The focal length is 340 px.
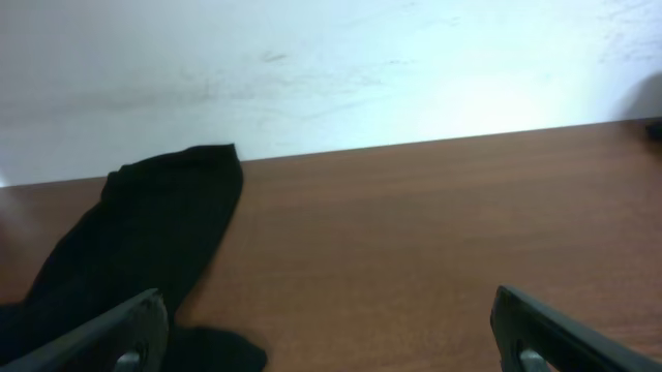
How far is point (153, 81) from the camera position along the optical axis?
1.698ft

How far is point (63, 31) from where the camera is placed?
1.544 feet

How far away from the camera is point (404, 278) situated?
0.36m

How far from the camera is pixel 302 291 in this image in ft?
1.17

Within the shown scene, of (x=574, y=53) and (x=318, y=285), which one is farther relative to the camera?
(x=574, y=53)

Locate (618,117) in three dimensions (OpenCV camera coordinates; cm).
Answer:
(52.6, -12.7, 61.1)

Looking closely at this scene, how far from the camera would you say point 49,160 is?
1.911 ft

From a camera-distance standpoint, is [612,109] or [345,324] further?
[612,109]

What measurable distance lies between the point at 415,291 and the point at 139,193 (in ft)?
1.40

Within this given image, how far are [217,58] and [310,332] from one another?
0.41 m

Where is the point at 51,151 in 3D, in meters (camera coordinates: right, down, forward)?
(-0.485, -0.060, 0.573)

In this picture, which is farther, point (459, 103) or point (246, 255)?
point (459, 103)

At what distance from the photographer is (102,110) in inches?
21.17

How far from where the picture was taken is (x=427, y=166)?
53.9cm

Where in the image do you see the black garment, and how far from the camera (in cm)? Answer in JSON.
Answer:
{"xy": [145, 238], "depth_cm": 42.7}

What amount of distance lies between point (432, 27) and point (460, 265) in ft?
1.15

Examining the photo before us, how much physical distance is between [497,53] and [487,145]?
0.15 metres

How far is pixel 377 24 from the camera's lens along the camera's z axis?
19.36 inches
